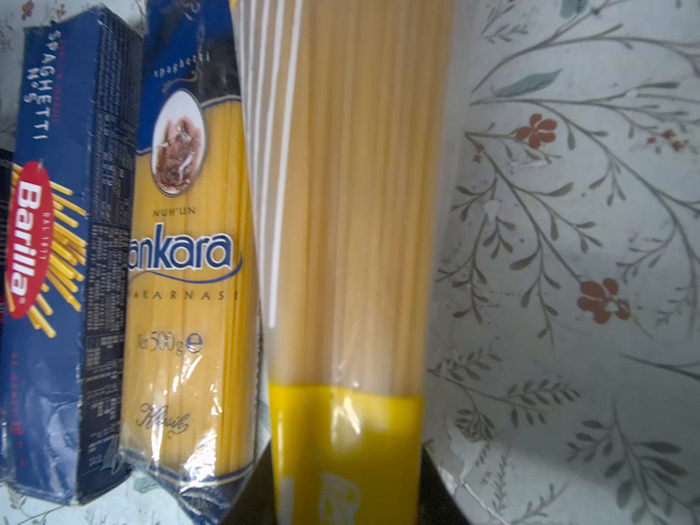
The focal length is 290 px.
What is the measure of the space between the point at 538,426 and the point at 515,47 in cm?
16.4

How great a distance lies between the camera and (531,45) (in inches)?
5.52

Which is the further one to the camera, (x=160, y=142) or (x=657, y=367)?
(x=160, y=142)

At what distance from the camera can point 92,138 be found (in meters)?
0.17

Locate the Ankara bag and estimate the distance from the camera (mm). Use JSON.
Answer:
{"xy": [185, 281], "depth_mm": 154}

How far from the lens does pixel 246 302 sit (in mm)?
153

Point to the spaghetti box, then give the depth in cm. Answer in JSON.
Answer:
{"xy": [50, 318], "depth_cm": 15.7}

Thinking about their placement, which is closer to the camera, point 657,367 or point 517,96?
point 657,367

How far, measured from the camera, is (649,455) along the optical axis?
0.12 m

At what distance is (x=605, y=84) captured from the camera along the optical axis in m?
0.13

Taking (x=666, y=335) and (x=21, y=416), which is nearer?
(x=666, y=335)

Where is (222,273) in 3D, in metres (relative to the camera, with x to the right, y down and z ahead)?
(-0.066, 0.005, 0.150)

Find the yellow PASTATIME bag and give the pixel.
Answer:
(349,227)

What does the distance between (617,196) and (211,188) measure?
0.19 metres

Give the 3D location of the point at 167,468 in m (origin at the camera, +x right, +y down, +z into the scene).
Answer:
(-0.090, 0.095, 0.145)

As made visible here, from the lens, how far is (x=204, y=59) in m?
0.16

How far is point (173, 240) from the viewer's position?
15.7cm

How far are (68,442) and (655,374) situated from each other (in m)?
0.27

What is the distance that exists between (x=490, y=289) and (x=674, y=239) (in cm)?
7.2

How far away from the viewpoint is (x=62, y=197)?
0.538 feet
